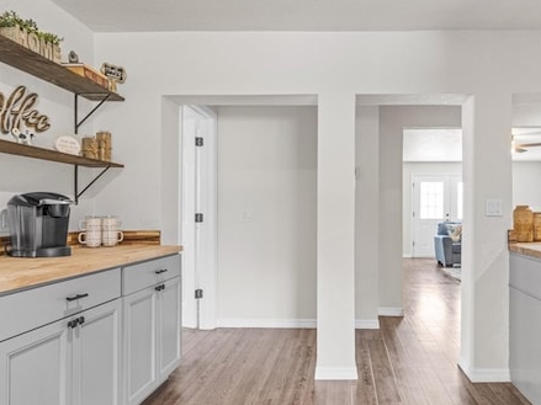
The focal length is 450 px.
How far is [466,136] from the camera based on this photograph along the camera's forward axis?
10.1 feet

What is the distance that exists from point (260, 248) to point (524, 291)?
7.86 ft

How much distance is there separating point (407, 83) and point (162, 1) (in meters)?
1.62

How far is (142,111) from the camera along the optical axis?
10.5 ft

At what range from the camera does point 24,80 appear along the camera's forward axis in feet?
8.41

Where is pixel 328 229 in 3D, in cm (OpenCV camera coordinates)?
(40, 19, 304)

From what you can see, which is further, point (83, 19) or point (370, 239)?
point (370, 239)

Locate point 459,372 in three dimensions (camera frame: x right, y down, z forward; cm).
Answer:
(133, 120, 305)

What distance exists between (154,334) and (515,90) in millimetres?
2771

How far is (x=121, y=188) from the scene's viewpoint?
3216mm

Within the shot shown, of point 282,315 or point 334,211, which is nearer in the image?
point 334,211

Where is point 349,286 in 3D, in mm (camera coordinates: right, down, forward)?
(541, 572, 3023)

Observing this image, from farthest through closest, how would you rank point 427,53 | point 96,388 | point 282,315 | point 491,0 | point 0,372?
1. point 282,315
2. point 427,53
3. point 491,0
4. point 96,388
5. point 0,372

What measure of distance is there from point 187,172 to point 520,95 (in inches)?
114

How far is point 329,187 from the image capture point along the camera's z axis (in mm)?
3043

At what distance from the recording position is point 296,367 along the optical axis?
324cm

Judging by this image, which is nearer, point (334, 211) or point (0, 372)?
point (0, 372)

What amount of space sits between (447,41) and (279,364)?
2573 millimetres

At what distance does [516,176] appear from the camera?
403 inches

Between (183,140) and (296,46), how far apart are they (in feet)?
5.48

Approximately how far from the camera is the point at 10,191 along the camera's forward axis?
2467 mm

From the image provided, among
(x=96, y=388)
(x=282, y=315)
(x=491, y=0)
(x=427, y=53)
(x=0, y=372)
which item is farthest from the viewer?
(x=282, y=315)

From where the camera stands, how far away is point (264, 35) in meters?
3.09
